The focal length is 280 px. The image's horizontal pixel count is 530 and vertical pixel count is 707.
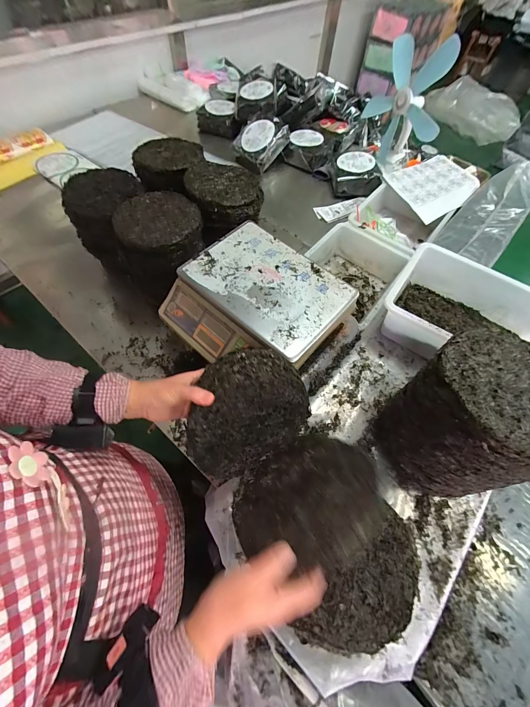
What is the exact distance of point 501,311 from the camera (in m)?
0.721

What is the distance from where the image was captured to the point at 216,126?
1.407m

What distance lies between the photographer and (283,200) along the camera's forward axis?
4.328 ft

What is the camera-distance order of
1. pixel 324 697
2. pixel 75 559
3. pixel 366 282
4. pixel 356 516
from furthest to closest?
pixel 366 282, pixel 324 697, pixel 356 516, pixel 75 559

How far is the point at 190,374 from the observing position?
46.5 centimetres

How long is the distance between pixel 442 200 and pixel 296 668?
4.521 feet

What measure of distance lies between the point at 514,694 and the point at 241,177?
1.214 m

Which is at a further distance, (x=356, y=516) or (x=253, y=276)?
(x=253, y=276)

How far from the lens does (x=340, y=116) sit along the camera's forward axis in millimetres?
1522

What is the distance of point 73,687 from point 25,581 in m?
0.190

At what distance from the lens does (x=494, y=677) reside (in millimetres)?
460

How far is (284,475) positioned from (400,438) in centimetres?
22.0

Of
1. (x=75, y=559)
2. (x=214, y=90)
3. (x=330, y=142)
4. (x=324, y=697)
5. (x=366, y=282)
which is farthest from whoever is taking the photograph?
(x=214, y=90)

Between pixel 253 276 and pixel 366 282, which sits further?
pixel 366 282

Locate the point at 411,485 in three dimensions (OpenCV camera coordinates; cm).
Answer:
(26.3, 23.9, 51.1)

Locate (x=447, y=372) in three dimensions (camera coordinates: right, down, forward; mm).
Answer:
(248, 26, 385)

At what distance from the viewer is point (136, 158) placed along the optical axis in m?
0.811

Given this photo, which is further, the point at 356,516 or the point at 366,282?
the point at 366,282

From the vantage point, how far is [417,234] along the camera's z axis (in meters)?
1.115

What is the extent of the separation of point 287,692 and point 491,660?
1.157 feet

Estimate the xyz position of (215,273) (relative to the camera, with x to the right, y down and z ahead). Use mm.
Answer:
(-105, -173, 611)

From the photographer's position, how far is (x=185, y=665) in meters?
0.272

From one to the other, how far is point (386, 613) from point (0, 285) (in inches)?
81.73
